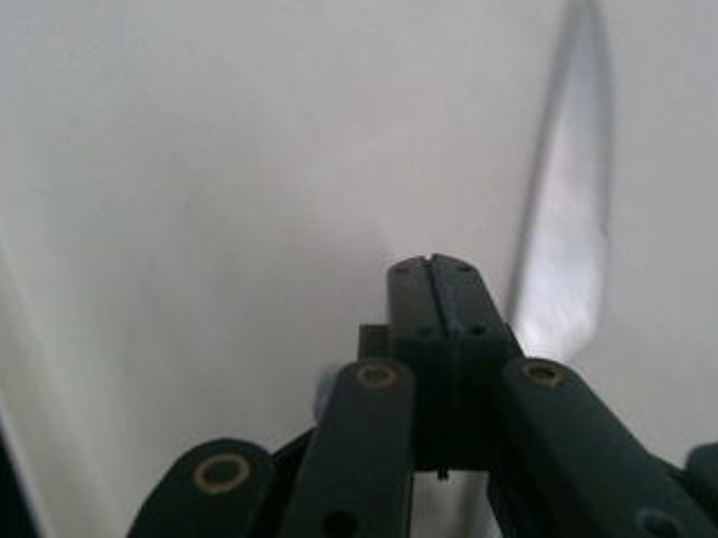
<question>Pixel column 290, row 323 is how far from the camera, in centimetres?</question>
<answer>13.7 centimetres.</answer>
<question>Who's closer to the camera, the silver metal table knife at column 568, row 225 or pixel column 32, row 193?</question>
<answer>The silver metal table knife at column 568, row 225.</answer>
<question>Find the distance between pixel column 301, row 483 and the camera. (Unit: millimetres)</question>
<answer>52 millimetres.</answer>
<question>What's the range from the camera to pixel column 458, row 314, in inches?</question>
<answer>3.3 inches.</answer>
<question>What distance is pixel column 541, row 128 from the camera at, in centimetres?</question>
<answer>13.2 centimetres.</answer>
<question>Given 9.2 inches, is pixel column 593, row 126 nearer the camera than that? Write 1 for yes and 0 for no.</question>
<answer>1</answer>
